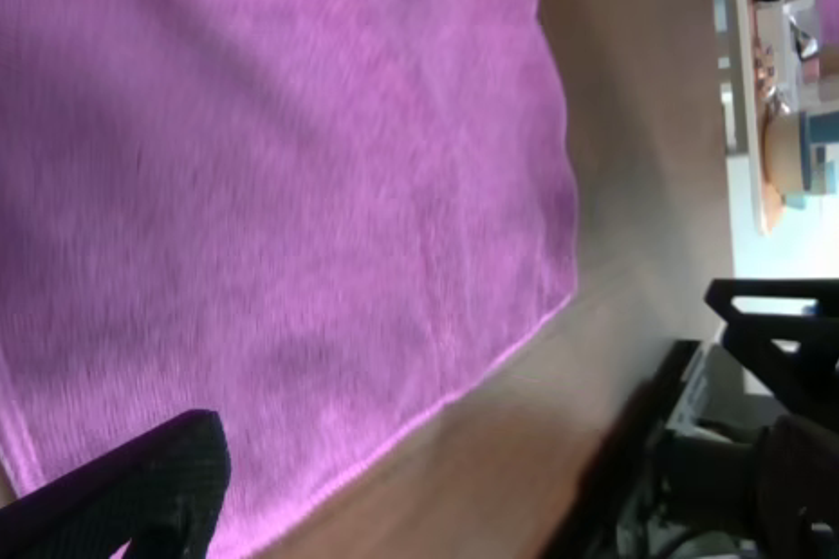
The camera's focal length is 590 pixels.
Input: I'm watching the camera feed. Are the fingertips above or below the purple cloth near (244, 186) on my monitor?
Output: below
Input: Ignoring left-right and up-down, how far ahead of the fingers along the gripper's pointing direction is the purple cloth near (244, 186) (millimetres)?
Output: 83mm
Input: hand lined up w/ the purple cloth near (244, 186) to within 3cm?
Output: no
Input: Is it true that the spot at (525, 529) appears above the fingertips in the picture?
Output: no
